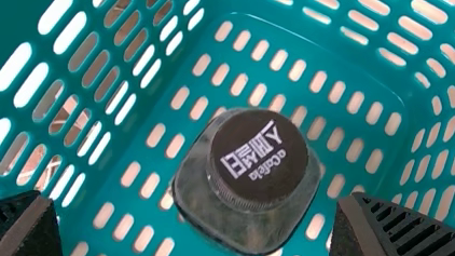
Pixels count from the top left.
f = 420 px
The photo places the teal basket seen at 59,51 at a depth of two hundred eighteen millimetres.
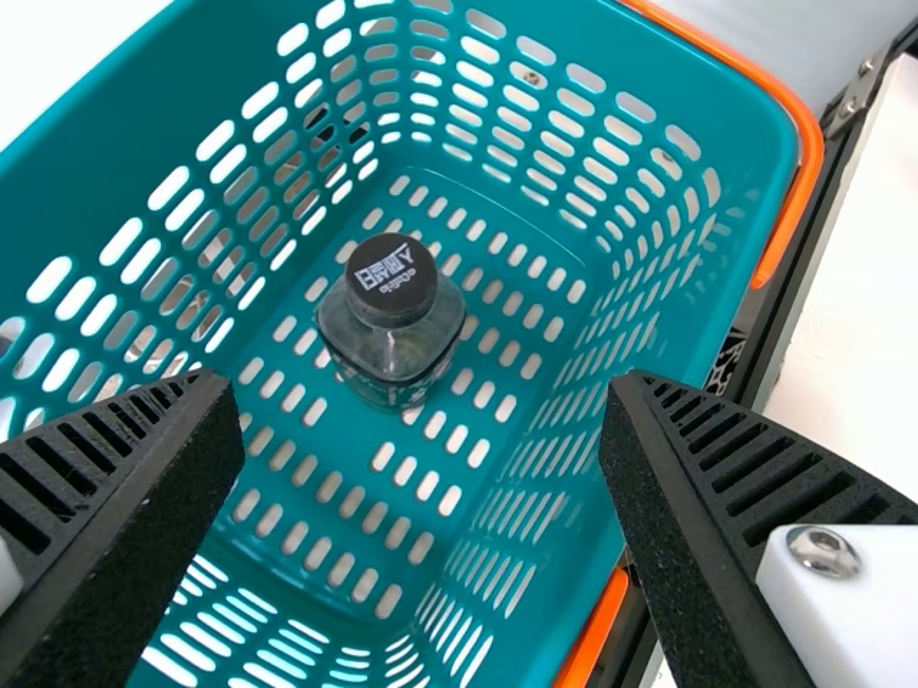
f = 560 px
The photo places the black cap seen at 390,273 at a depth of two hundred forty millimetres.
